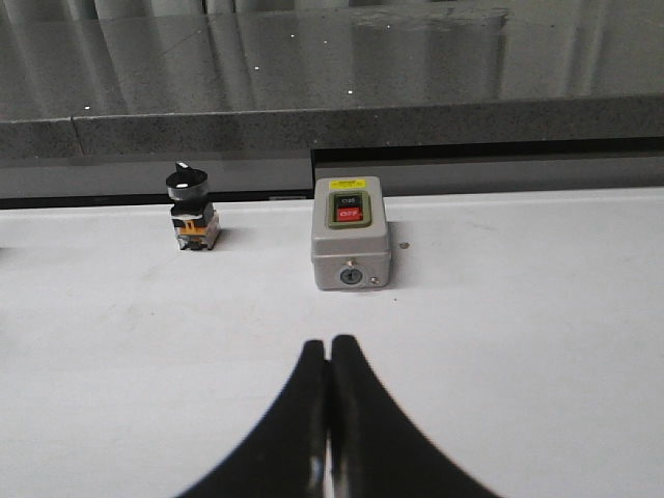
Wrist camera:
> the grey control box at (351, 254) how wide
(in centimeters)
That'd be about 5.6 centimeters.
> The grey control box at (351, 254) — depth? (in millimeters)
It's roughly 373 millimeters from the lens.
